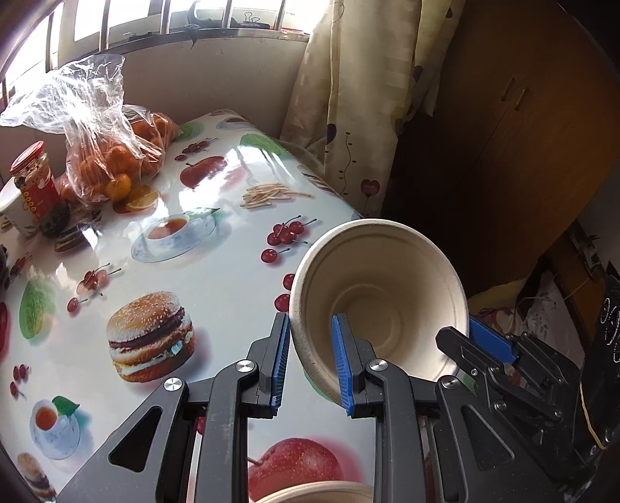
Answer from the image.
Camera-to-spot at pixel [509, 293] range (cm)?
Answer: approximately 64.3 cm
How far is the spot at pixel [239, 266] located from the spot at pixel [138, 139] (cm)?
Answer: approximately 25.5 cm
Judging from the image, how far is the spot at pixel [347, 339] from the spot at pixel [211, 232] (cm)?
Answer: approximately 21.6 cm
